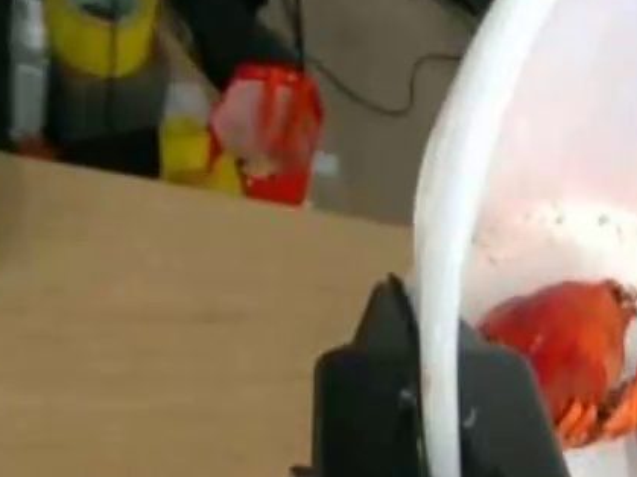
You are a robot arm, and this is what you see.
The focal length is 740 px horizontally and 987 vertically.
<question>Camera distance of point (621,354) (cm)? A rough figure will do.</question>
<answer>20</answer>
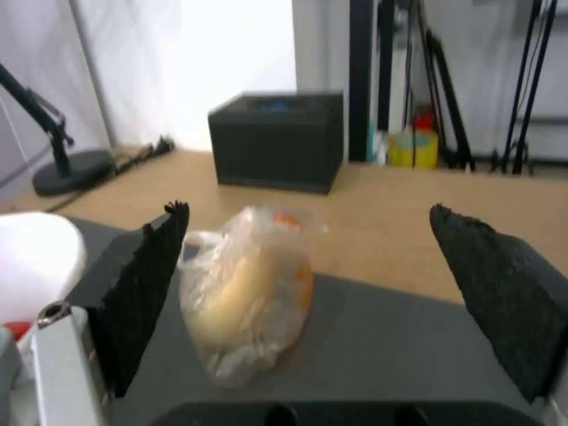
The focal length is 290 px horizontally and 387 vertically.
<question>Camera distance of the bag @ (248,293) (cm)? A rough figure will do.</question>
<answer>22</answer>
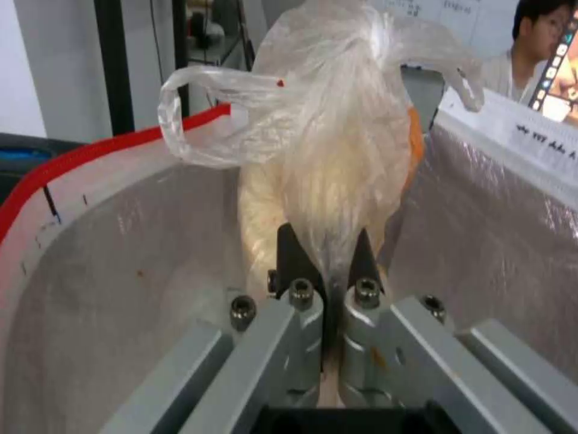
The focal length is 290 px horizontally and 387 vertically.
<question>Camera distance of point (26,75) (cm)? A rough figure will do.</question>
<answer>58</answer>
